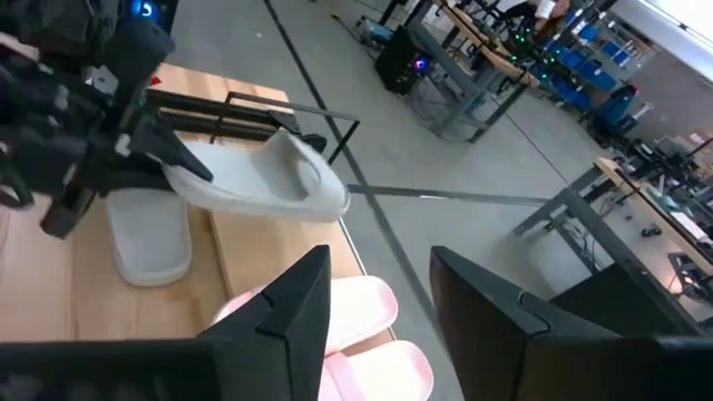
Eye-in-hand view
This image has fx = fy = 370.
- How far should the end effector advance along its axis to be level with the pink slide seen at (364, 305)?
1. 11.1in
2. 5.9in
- 1
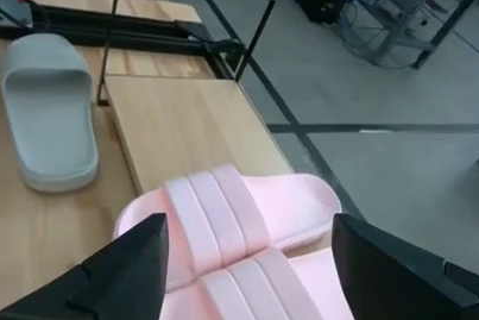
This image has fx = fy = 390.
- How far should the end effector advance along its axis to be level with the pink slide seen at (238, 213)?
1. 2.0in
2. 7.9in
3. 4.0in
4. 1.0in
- 2
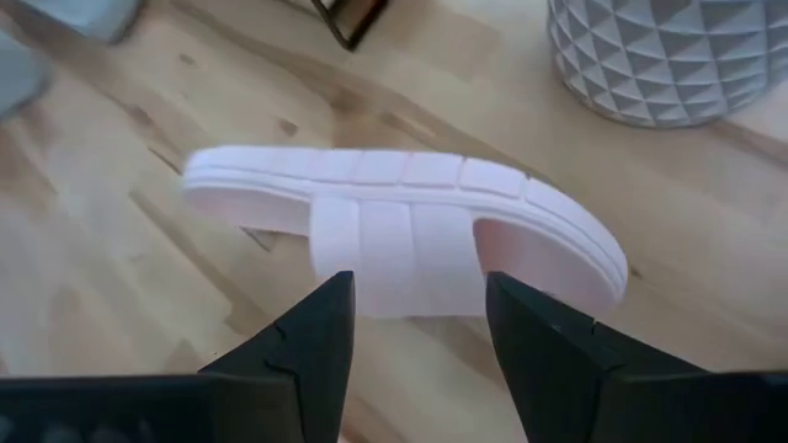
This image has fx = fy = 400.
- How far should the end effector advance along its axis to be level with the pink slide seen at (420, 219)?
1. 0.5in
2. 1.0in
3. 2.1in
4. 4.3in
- 3
